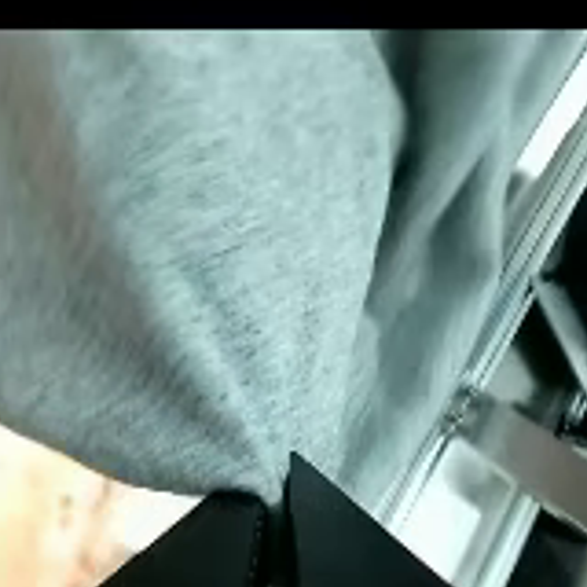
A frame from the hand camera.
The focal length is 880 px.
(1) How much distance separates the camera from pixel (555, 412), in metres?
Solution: Roughly 0.670 metres.
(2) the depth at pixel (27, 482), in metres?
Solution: Roughly 0.375 metres.
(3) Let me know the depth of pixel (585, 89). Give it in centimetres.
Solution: Roughly 65.6 centimetres.
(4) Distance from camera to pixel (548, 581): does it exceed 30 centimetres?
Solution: Yes.
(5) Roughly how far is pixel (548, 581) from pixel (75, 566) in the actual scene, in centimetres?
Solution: Roughly 42.2 centimetres.
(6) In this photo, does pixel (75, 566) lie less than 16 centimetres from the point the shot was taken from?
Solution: No.
